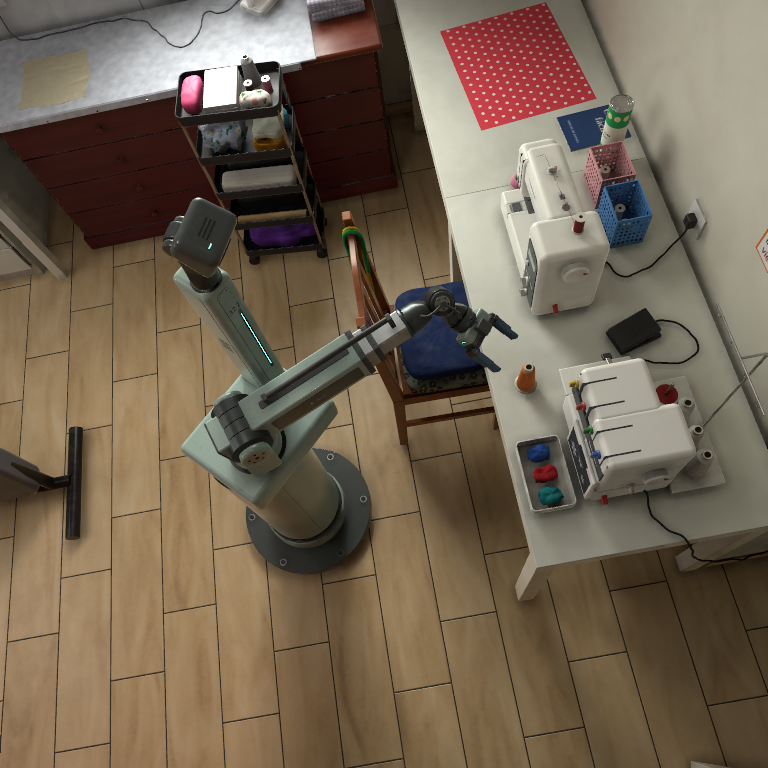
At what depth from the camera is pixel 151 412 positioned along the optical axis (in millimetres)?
2899

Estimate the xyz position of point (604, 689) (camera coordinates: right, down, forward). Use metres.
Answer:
(0.732, 1.014, 2.294)

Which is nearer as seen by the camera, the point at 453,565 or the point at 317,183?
the point at 453,565

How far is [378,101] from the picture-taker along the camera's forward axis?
9.047 feet

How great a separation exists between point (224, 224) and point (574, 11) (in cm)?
186.7

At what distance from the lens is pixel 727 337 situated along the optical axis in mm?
1902

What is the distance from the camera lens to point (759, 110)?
1.54m

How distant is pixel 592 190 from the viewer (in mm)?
2118

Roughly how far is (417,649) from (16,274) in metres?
2.48

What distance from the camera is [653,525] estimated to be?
1.73 m

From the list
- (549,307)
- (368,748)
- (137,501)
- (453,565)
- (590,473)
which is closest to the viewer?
(590,473)

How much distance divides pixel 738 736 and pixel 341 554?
141.3 cm

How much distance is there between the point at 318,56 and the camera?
2509mm

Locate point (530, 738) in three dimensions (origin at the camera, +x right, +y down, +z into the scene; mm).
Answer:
(479, 1160, 2260)

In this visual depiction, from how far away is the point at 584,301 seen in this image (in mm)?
1952

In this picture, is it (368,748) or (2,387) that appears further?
(2,387)

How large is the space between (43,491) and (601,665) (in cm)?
219.5

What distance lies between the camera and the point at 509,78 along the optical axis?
2.38 m

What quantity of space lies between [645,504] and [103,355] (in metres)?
2.33

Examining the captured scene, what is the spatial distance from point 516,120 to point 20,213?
225.6cm

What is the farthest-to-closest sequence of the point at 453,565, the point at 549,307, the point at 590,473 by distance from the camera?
the point at 453,565 → the point at 549,307 → the point at 590,473

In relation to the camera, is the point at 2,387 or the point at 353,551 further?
the point at 2,387

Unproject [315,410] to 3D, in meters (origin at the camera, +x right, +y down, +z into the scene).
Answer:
(-0.185, 0.072, 1.867)
